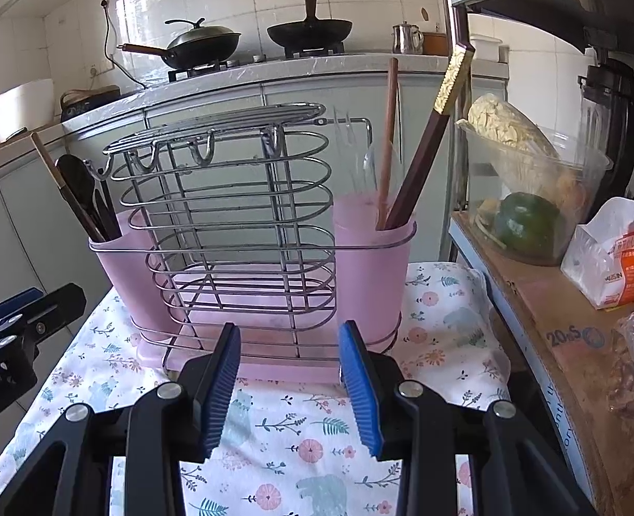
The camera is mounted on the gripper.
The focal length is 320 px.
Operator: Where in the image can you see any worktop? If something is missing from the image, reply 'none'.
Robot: 294,459
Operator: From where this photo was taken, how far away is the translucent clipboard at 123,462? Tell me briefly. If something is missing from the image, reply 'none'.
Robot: none
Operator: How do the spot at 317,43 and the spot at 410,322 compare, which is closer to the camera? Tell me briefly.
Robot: Looks like the spot at 410,322.
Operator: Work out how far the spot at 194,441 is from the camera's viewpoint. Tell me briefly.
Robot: About 64 millimeters from the camera.
